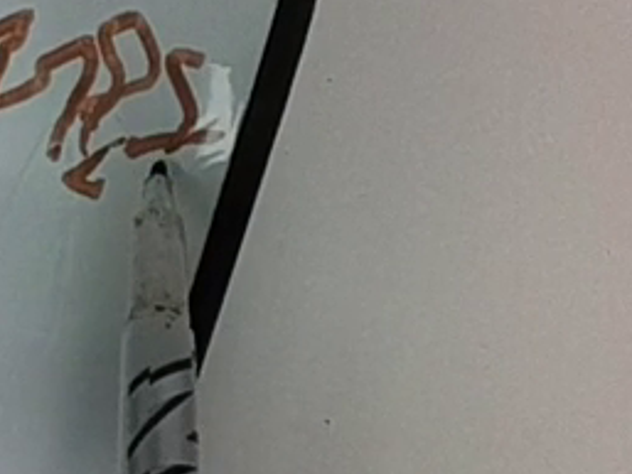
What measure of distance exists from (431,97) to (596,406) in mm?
148

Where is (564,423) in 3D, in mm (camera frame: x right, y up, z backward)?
(92, -67, -299)

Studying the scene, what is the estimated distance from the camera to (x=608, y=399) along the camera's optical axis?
0.309 meters

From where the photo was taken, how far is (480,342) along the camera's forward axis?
0.308 m

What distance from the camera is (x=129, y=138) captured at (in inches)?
5.42

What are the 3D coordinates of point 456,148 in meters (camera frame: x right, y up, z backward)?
(0.059, 0.037, -0.354)

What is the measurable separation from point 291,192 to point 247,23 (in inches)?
7.53

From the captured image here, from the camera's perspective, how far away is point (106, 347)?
5.88 inches

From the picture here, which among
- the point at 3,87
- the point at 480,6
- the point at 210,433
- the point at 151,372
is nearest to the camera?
the point at 151,372

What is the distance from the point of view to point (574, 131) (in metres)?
0.378

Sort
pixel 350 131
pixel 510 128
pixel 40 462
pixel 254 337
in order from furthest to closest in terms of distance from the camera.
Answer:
pixel 510 128 → pixel 350 131 → pixel 254 337 → pixel 40 462

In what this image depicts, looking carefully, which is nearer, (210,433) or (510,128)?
(210,433)

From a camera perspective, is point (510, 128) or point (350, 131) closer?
point (350, 131)

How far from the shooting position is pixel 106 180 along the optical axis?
0.459ft

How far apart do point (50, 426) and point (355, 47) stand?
0.259 m

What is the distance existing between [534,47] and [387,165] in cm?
11.9

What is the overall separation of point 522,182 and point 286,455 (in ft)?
0.523

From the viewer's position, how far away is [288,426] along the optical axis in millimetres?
274

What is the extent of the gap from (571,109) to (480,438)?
0.570 ft

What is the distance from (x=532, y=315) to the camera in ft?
1.047

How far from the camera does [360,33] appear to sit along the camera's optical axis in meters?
0.379

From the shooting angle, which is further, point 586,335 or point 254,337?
point 586,335

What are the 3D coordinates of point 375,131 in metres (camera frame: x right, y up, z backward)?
(0.025, 0.043, -0.349)
